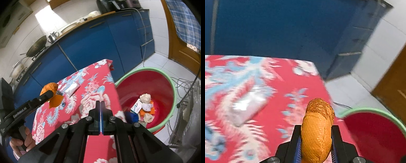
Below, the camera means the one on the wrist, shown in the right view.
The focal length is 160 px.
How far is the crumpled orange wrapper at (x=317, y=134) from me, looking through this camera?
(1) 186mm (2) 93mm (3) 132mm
2

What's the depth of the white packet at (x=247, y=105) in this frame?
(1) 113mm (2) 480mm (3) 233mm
3

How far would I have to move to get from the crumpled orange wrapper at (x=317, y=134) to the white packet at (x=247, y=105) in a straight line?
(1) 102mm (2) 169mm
2

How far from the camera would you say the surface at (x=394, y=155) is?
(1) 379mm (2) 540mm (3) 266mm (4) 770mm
1

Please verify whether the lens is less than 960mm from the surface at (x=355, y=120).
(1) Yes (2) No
1

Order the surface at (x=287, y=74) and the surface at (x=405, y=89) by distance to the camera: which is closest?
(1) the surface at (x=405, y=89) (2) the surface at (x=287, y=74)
2

